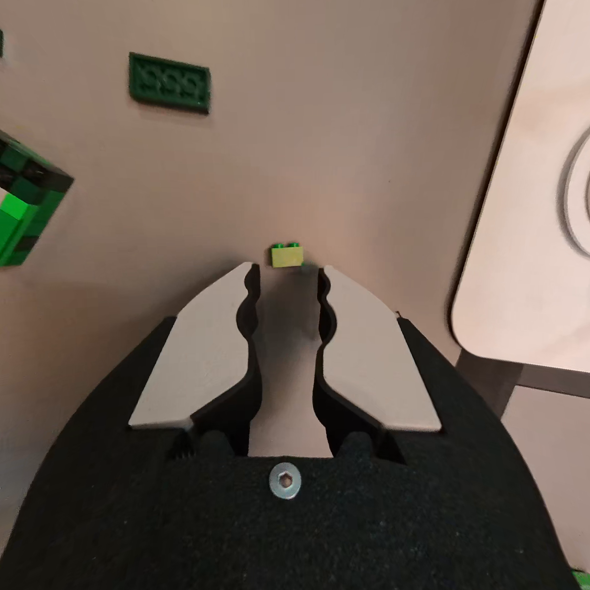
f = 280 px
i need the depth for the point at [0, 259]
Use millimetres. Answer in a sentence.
It's roughly 113 millimeters from the lens.

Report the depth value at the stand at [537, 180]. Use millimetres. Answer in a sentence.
It's roughly 155 millimeters from the lens.

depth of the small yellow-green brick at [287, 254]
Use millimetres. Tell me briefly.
About 139 millimeters from the camera.

